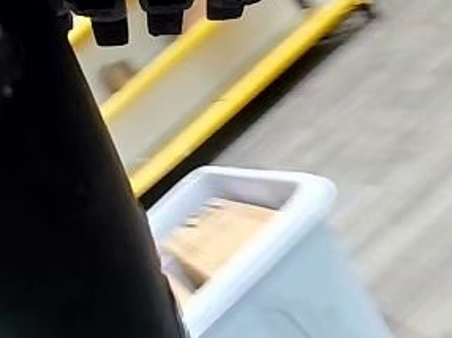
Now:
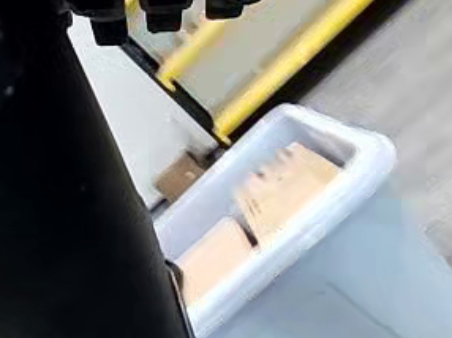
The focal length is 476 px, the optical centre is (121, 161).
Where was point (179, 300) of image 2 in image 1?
on the gripper
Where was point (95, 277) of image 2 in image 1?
on the gripper
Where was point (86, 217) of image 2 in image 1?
on the gripper
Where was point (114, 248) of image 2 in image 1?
on the gripper
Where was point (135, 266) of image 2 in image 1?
on the gripper
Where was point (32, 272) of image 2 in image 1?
on the gripper
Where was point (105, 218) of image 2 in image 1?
on the gripper
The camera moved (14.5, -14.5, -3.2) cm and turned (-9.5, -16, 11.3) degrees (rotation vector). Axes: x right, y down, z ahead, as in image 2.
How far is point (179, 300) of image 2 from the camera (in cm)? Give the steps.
Same point in image 1: it moves with the camera, so can't triangulate
Depth by eye ≈ 8.3 cm
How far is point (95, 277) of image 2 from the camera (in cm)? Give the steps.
Same point in image 1: it moves with the camera, so can't triangulate
Depth by eye ≈ 6.5 cm
